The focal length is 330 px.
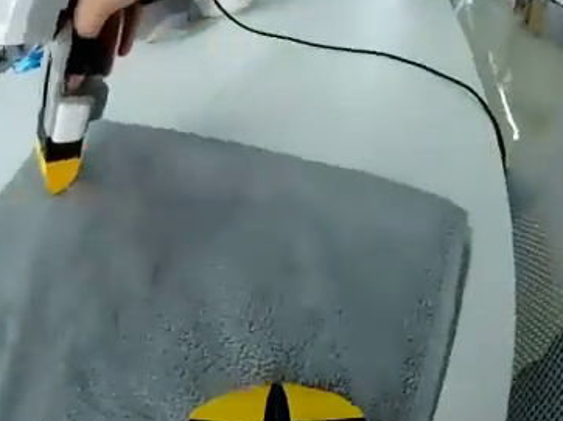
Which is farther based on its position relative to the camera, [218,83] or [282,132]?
[218,83]

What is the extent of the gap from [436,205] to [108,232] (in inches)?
7.03

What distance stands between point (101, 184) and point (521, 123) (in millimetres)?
2201

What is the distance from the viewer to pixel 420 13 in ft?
1.745

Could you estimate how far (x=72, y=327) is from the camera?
131mm

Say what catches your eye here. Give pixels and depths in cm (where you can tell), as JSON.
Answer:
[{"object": "black cable", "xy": [386, 55]}, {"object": "white table", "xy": [333, 61], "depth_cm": 33.0}, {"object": "grey towel", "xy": [193, 309], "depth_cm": 13.1}]

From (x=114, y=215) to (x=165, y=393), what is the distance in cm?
11.1

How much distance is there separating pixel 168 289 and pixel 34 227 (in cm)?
13.3

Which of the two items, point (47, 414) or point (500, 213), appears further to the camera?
point (500, 213)

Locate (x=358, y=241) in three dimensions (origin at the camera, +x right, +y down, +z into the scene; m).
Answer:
(0.033, 0.013, 0.140)

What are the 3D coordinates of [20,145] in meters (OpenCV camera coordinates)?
(-0.304, -0.083, 0.291)

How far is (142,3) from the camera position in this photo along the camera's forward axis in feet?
0.555

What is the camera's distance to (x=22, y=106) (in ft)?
1.281

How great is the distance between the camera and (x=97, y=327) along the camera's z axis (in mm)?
129

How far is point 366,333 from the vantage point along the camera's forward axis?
11.6 cm

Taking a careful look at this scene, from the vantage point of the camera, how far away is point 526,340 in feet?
0.396

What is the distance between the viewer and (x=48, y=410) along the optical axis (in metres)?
0.105

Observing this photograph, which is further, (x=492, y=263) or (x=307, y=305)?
(x=492, y=263)
